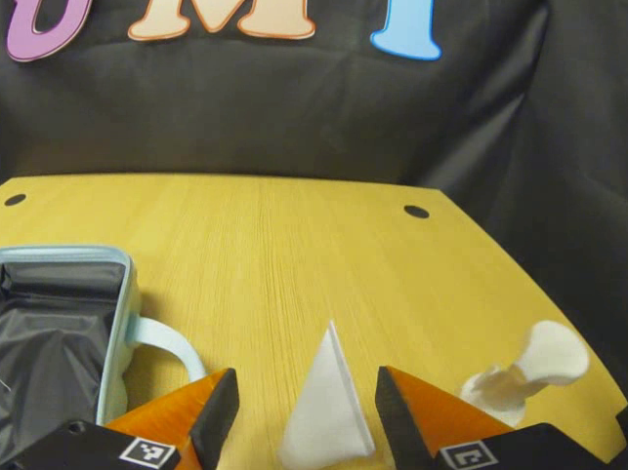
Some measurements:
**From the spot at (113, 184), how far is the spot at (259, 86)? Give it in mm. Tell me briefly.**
About 367 mm apart.

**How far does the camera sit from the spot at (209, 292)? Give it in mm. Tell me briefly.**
Close to 347 mm.

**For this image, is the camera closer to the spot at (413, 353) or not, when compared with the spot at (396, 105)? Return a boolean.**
True

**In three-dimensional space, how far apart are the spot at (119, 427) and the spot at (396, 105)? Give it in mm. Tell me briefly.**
Around 719 mm.

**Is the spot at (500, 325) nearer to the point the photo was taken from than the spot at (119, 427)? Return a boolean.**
False

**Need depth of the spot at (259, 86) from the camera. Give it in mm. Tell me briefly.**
536 mm.

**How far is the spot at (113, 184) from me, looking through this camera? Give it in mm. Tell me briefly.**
I'd estimate 537 mm.

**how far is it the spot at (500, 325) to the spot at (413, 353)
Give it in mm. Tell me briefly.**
Looks like 153 mm.

